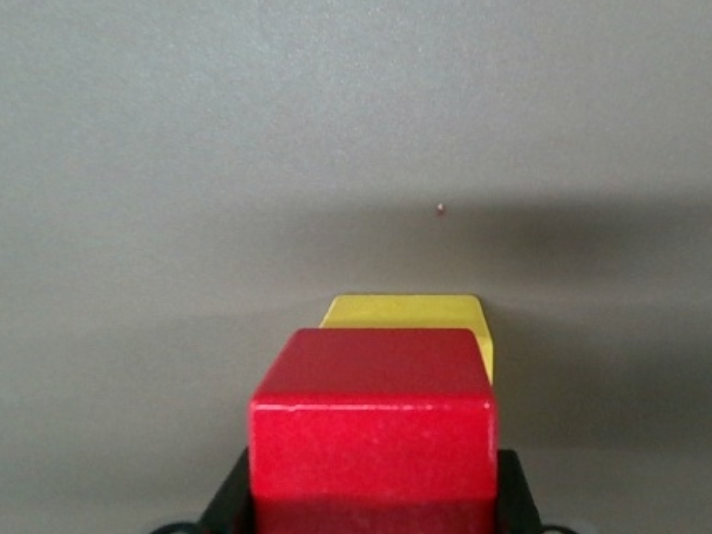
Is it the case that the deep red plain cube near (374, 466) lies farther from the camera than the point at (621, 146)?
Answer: No
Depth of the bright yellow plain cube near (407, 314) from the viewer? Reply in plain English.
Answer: Somewhere near 19.9 cm.
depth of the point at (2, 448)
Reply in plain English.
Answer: It's roughly 23.9 cm from the lens.
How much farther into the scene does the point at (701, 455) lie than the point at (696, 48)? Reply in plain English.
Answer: 2.9 cm, approximately.
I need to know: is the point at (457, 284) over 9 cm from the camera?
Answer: Yes
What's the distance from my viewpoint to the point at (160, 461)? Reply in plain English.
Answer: About 23.5 cm.
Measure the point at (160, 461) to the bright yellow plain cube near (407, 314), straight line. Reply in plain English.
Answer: The distance is about 10.6 cm.
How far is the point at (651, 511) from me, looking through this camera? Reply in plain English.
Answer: About 22.4 cm.
